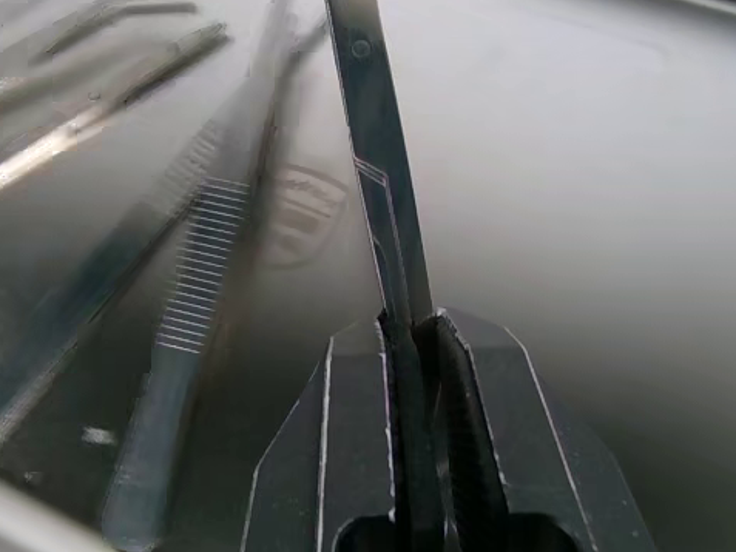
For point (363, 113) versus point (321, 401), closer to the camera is point (321, 401).
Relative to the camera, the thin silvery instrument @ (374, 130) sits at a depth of 10.1 centimeters.
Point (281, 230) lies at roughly 14.0 centimeters from the camera.
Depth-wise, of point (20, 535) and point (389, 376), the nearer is point (389, 376).
